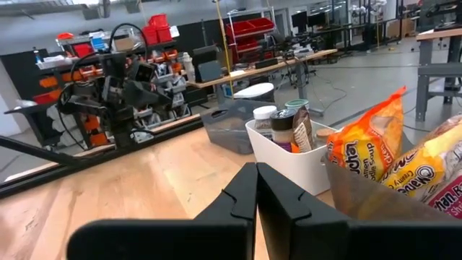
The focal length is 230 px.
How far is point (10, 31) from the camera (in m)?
3.217
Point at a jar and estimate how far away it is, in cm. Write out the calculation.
Location: (283, 116)
Edge pixels: (271, 127), (292, 130)
Apparent size = √((292 - 271)² + (130 - 127)²) = 21 px
Physical size ≈ 3.3 cm
Distance = focal length × physical size / apparent size = 230 × 3.3 / 21 = 36.1 cm
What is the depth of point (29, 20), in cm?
327.5
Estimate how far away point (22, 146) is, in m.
0.599
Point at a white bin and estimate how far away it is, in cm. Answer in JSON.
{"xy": [300, 166], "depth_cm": 33.6}
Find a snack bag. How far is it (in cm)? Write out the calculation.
Location: (421, 172)
Edge pixels: (418, 144), (448, 182)
Apparent size = √((448 - 418)² + (182 - 144)²) = 48 px
Physical size ≈ 4.0 cm
Distance = focal length × physical size / apparent size = 230 × 4.0 / 48 = 19.2 cm
